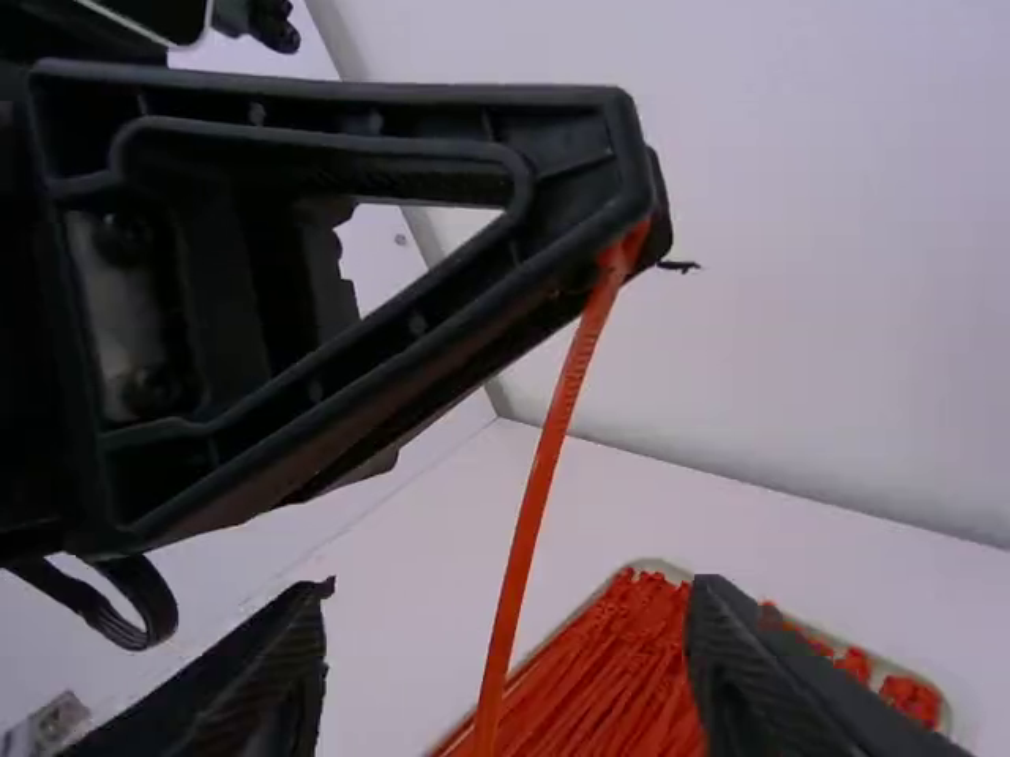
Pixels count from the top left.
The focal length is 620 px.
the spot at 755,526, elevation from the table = 0.0 cm.
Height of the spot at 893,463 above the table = 4.1 cm.
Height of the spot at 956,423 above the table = 8.7 cm.
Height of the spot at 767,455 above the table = 2.1 cm.
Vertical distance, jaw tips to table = 32.0 cm.
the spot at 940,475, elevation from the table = 3.8 cm.
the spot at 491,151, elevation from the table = 38.3 cm.
